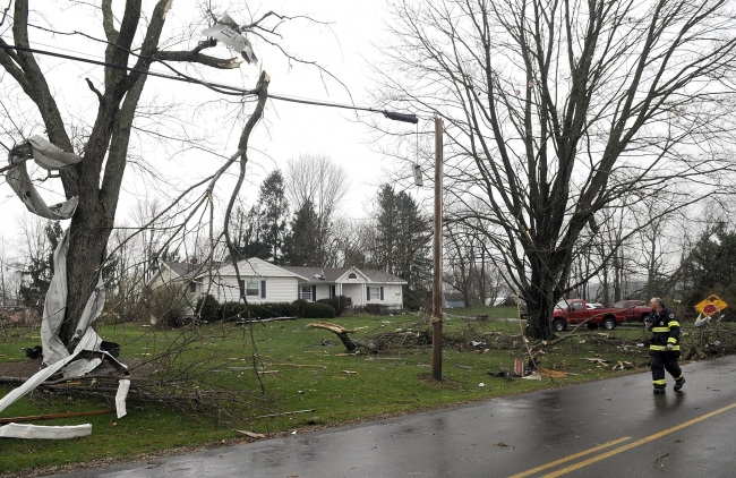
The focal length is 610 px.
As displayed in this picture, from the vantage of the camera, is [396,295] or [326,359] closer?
[326,359]

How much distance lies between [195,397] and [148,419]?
2.35ft

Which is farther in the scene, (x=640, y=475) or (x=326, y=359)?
(x=326, y=359)

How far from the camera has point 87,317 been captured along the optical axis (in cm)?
1003

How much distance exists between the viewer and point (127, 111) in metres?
11.9

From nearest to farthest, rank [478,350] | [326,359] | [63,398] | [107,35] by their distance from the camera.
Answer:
[63,398] → [107,35] → [326,359] → [478,350]

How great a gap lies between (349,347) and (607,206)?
28.8 ft

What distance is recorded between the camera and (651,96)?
1900cm

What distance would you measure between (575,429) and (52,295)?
8.55 meters

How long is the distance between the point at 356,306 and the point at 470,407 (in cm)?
3351

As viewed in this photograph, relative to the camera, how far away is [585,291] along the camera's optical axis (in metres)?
51.7

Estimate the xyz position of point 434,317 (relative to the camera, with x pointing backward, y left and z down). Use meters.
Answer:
(-12.74, -1.39, 1.65)

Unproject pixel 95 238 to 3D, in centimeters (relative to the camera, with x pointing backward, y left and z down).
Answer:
(-1088, 487, -1)

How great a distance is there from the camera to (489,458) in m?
6.75

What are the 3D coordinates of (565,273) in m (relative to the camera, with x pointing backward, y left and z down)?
(-20.45, -6.64, 1.16)

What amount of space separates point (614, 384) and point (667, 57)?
11.3 m

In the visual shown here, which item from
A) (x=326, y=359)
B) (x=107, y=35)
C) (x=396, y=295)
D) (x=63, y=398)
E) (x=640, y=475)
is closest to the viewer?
(x=640, y=475)

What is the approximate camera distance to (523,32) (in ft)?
65.4

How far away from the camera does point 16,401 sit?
885cm

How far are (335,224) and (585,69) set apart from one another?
40202 millimetres

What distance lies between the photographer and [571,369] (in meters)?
16.2

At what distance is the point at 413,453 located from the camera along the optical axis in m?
7.11
